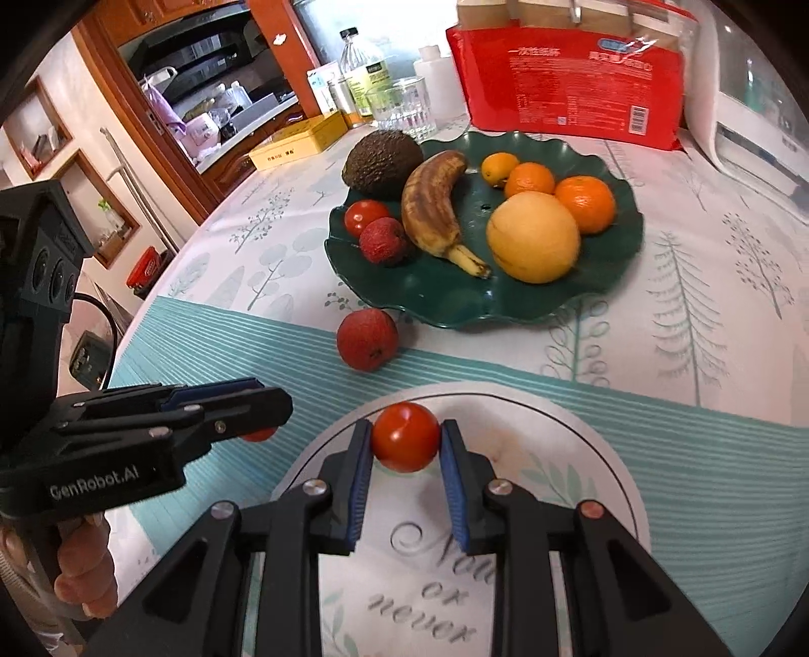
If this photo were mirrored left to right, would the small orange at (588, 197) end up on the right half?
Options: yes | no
no
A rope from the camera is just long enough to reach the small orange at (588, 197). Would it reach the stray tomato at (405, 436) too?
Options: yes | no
yes
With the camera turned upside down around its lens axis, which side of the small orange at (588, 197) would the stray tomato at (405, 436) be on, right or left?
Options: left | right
right
